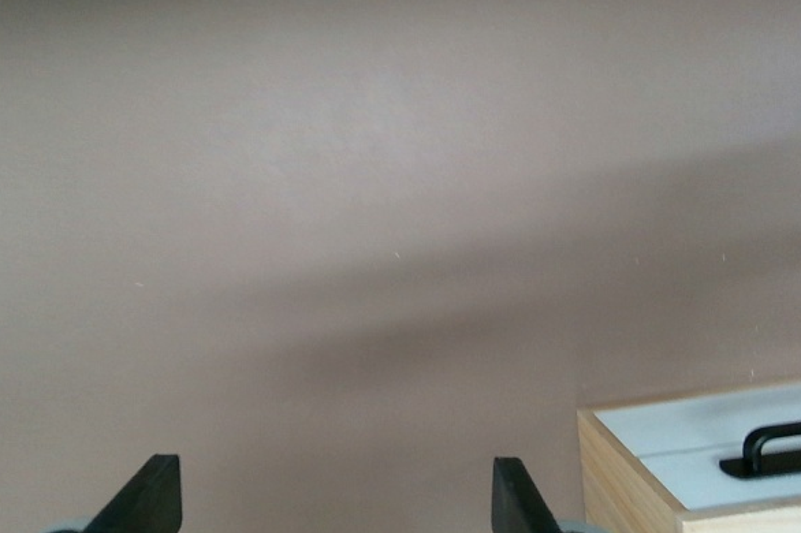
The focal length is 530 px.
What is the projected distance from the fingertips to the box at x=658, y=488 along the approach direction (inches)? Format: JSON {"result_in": 10.1}
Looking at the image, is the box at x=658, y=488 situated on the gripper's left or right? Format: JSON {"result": "right"}
